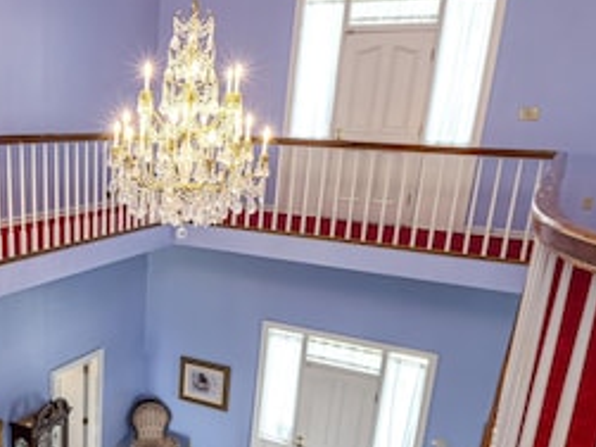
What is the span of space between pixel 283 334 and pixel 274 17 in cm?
348

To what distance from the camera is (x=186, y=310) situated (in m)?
8.40

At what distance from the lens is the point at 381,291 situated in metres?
7.69

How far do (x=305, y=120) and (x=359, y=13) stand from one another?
114 centimetres

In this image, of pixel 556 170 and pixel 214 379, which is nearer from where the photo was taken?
pixel 556 170

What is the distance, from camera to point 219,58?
25.9 ft

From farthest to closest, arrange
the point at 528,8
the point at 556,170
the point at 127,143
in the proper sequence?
the point at 528,8 → the point at 556,170 → the point at 127,143

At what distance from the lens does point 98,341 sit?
24.9 feet

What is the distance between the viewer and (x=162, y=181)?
388 cm

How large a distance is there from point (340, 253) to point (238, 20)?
3.07 metres

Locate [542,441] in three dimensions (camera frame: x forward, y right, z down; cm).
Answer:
(288, 92, 86)

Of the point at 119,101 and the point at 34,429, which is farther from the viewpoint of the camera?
the point at 119,101

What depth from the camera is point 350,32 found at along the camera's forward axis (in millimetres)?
7671

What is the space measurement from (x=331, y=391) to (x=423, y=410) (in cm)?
99

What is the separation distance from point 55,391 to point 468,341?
4344 millimetres

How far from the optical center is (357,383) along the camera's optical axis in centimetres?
785

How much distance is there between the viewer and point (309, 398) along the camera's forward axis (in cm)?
799

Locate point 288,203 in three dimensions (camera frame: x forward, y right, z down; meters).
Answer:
(7.08, -0.14, -0.18)

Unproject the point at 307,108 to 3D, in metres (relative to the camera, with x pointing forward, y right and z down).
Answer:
(7.91, 0.03, -1.21)

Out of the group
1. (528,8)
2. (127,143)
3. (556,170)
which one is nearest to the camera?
(127,143)

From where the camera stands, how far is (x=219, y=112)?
13.0ft

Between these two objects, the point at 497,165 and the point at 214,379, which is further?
the point at 214,379

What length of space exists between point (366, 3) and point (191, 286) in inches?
141
